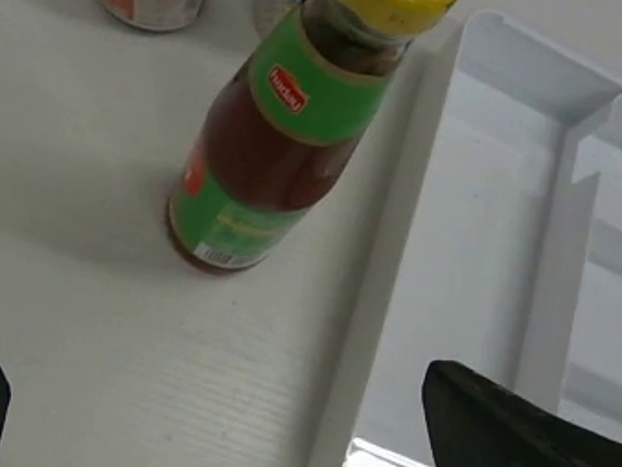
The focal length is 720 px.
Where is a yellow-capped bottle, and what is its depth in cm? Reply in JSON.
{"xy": [282, 131], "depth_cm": 21.8}
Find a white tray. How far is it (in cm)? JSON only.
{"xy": [512, 103], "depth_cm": 40.8}
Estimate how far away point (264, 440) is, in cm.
32.1
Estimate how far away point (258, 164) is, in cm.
23.6
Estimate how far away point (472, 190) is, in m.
0.385
